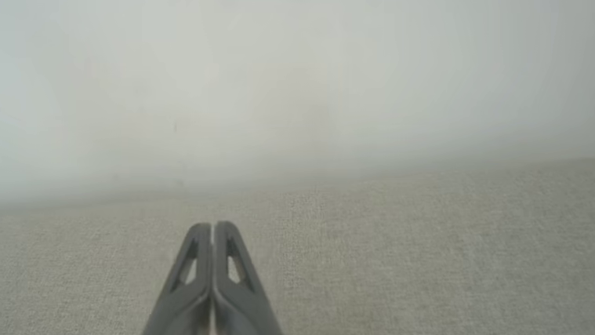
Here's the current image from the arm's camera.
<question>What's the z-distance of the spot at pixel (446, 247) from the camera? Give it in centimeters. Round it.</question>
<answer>Around 31 cm.</answer>
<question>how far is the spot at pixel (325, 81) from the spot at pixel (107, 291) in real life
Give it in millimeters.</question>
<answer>312 mm</answer>
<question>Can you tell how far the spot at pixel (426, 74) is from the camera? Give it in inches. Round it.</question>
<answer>The spot at pixel (426, 74) sits about 18 in away.</answer>
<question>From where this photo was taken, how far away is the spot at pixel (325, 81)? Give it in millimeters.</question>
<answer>Roughly 446 mm from the viewpoint.</answer>
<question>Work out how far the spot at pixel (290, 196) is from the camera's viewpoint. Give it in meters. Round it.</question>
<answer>The camera is 0.37 m from the spot at pixel (290, 196).</answer>
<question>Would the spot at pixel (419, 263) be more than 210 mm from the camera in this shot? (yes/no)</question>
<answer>yes</answer>
